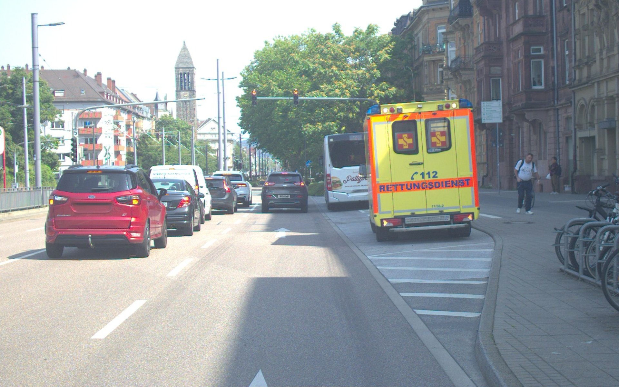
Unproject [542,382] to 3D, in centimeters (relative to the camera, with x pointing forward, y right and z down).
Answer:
(740, 158, 128)

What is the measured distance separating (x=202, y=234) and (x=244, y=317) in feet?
49.7

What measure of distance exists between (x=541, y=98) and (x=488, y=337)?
151ft

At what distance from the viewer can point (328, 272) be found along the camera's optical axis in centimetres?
1650

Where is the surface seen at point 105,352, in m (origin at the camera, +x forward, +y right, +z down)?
(9.36, -1.71, 1.37)

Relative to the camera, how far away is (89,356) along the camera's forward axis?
9.08 meters

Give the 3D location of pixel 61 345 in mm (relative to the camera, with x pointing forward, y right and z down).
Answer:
(9561, -2131, 1338)

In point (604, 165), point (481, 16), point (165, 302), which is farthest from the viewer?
point (481, 16)

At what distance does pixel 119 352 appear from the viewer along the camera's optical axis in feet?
30.2

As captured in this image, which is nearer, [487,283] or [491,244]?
[487,283]

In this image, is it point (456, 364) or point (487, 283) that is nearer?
point (456, 364)

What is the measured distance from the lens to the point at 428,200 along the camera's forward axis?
21.8 m

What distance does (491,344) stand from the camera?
8921 millimetres

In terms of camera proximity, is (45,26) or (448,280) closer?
(448,280)

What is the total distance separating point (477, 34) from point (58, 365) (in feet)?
234

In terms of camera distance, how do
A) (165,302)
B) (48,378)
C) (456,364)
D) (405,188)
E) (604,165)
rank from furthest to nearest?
(604,165) → (405,188) → (165,302) → (456,364) → (48,378)

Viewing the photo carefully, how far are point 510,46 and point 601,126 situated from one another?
18230 mm

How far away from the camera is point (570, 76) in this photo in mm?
52506

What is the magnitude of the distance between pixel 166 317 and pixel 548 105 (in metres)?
44.8

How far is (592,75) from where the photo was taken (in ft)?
160

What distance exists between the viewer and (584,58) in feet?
164

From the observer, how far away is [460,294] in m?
13.3

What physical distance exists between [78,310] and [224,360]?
140 inches
